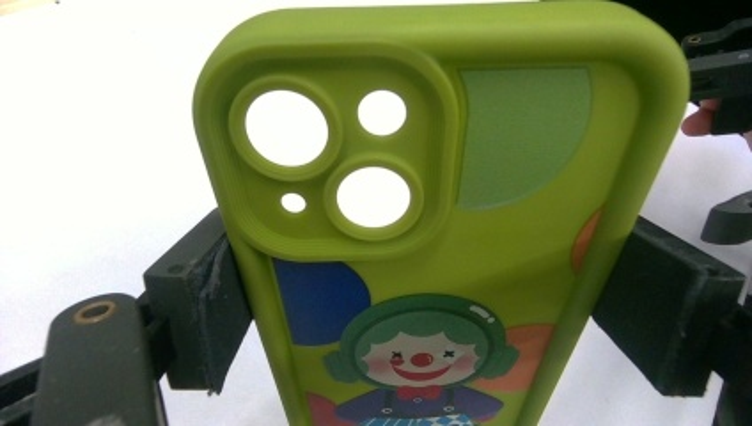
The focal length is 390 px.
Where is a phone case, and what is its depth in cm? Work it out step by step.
Position in the image: (444, 220)
Endpoints: (220, 213), (637, 213)
Size in the image = 637 − 220 = 417 px
True size ≈ 7.9 cm
Depth = focal length × true size ÷ size in the image = 390 × 7.9 ÷ 417 = 7.4 cm
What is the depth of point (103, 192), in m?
0.212
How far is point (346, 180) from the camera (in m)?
0.067
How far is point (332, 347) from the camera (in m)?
0.092
